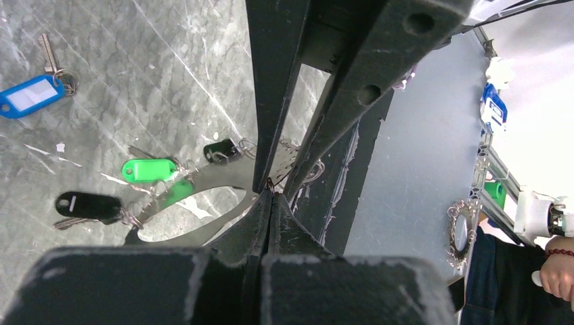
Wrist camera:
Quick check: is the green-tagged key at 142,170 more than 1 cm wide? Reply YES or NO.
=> YES
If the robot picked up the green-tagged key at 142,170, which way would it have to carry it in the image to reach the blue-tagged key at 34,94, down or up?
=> up
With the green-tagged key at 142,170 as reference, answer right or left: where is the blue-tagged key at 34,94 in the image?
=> left
